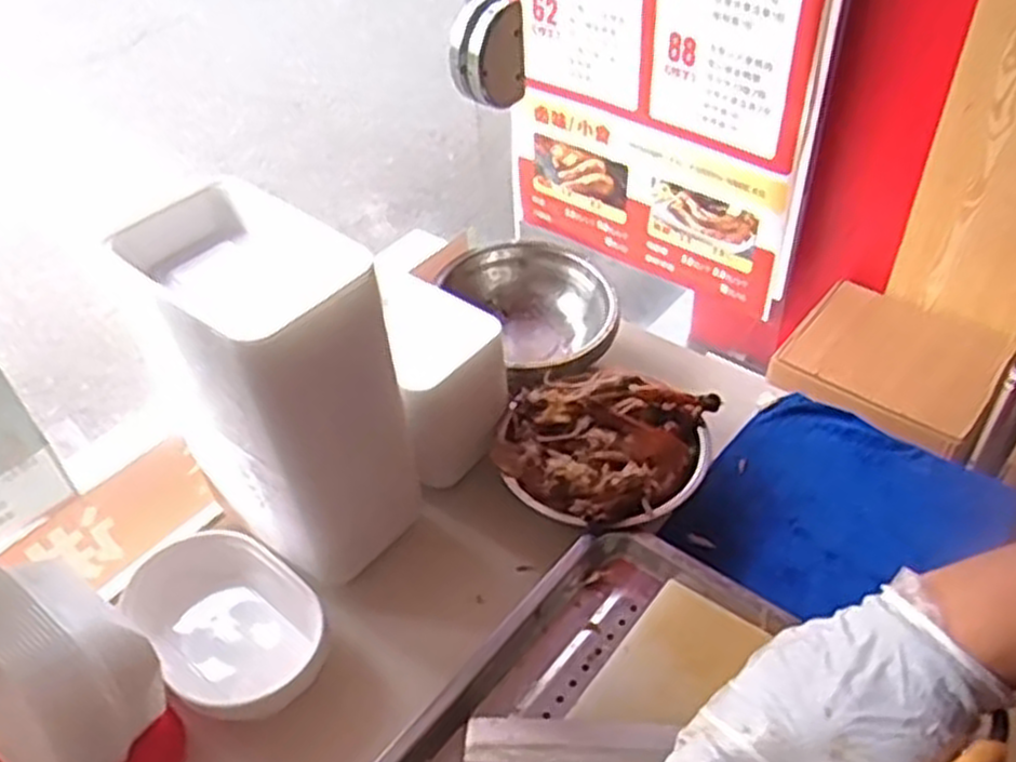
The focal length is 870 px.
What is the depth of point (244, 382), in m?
0.63
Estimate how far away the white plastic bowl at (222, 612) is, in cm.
69.8
